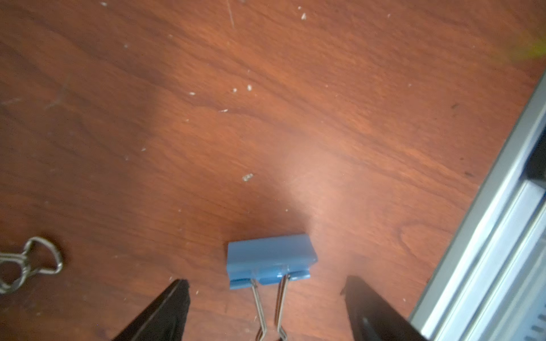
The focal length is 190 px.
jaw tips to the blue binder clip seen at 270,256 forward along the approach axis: 0.8 inches
